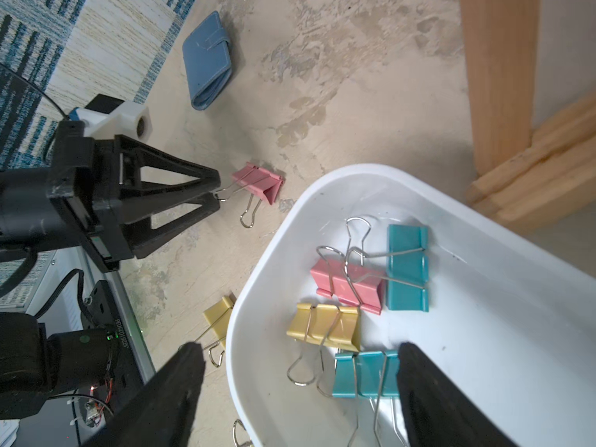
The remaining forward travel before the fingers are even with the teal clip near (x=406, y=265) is 74 mm.
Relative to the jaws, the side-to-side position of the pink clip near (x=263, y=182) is 37 mm left.
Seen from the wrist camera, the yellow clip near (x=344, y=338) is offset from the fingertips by 30 mm right.
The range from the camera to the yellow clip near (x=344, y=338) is 181 mm.
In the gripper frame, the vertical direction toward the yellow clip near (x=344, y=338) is down.
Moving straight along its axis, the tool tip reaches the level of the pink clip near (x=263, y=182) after 179 mm.
